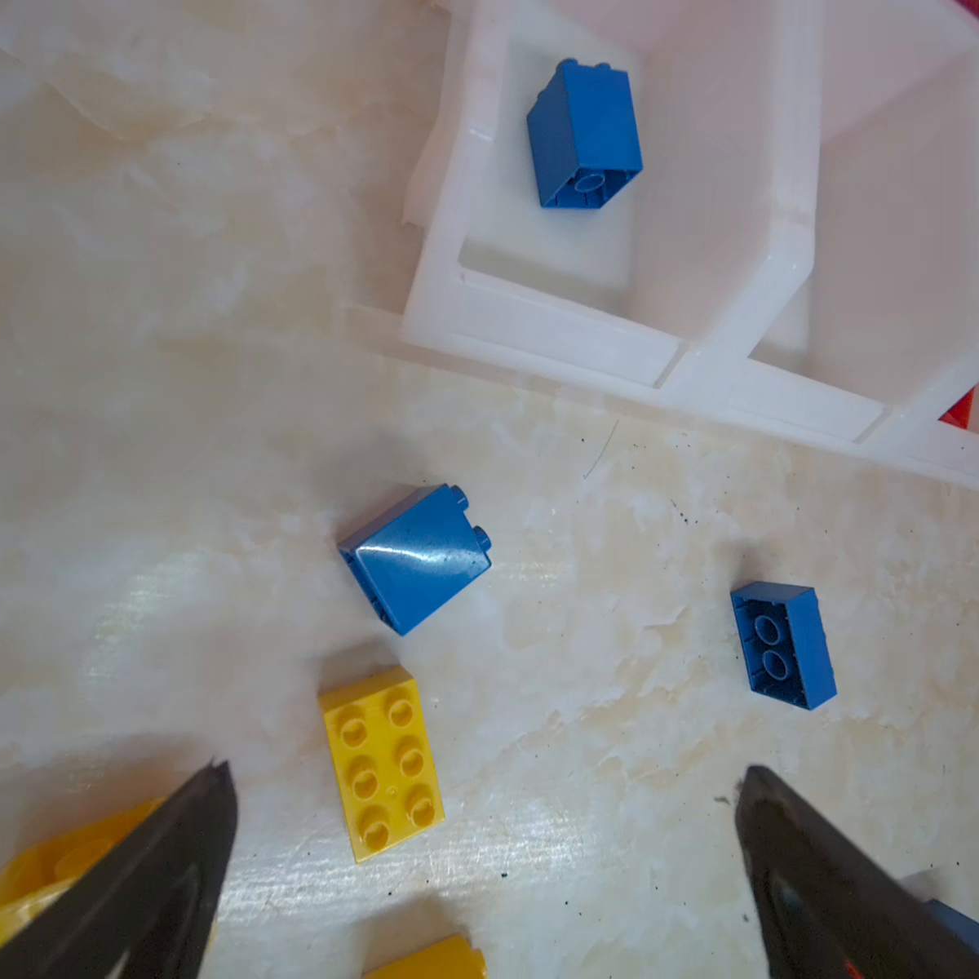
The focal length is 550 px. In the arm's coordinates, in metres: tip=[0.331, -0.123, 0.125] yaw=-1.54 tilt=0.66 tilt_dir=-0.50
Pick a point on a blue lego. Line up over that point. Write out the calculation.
Blue lego: pixel (417, 552)
Going straight down, the gripper lands at: (363, 656)
Gap right in the image ≈ 0.012 m
Gap up in the image ≈ 0.037 m
Image right, in the arm's axes = (cos(yaw), sin(yaw)) = (cos(-1.54), sin(-1.54)) = (0.031, -1.000)
Image up, in the arm's axes = (-sin(yaw), cos(yaw)) = (1.000, 0.031)
Move = gap right × image right + gap up × image up = 0.012 × (0.031, -1.000) + 0.037 × (1.000, 0.031) = (0.037, -0.011) m
New position = tip + move = (0.331, -0.123) + (0.037, -0.011) = (0.368, -0.134) m
Distance to move = √(0.037² + (-0.011)²) = 0.039 m
Lined up before moving (within 0.02 m)? 0.039 ≥ 0.02, so no
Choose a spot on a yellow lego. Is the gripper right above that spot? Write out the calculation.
Yellow lego: pixel (384, 766)
Going straight down, the gripper lands at: (363, 656)
Gap right in the image ≈ 0.005 m
Gap up in the image ≈ -0.030 m
Image right, in the arm's axes = (cos(yaw), sin(yaw)) = (cos(-1.54), sin(-1.54)) = (0.031, -1.000)
Image up, in the arm's axes = (-sin(yaw), cos(yaw)) = (1.000, 0.031)
Move = gap right × image right + gap up × image up = 0.005 × (0.031, -1.000) + (-0.030) × (1.000, 0.031) = (-0.030, -0.006) m
New position = tip + move = (0.331, -0.123) + (-0.030, -0.006) = (0.301, -0.129) m
Distance to move = √((-0.030)² + (-0.006)²) = 0.031 m
Lined up (within 0.02 m)? 0.031 ≥ 0.02, so no
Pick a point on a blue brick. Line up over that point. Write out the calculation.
Blue brick: pixel (786, 661)
Going straight down, the gripper lands at: (363, 656)
Gap right in the image ≈ 0.190 m
Gap up in the image ≈ -0.014 m
Image right, in the arm's axes = (cos(yaw), sin(yaw)) = (cos(-1.54), sin(-1.54)) = (0.031, -1.000)
Image up, in the arm's axes = (-sin(yaw), cos(yaw)) = (1.000, 0.031)
Move = gap right × image right + gap up × image up = 0.190 × (0.031, -1.000) + (-0.014) × (1.000, 0.031) = (-0.008, -0.190) m
New position = tip + move = (0.331, -0.123) + (-0.008, -0.190) = (0.323, -0.313) m
Distance to move = √((-0.008)² + (-0.190)²) = 0.190 m
Lined up before moving (within 0.02 m)? 0.190 ≥ 0.02, so no
